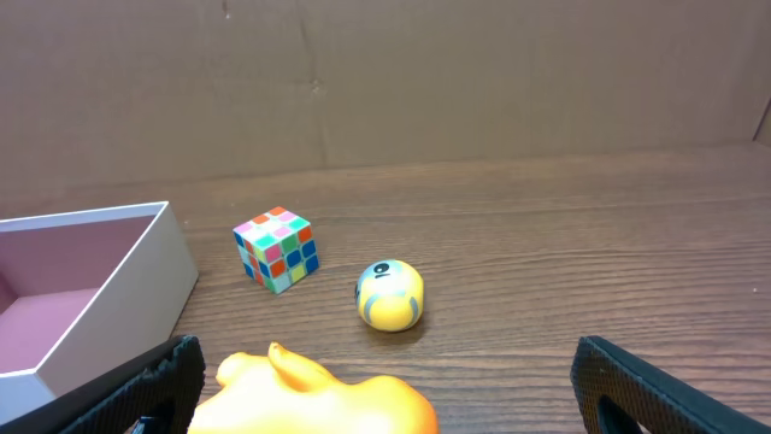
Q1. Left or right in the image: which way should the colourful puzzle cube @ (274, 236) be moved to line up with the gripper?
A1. right

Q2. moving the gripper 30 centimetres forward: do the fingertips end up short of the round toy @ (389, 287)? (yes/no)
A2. no

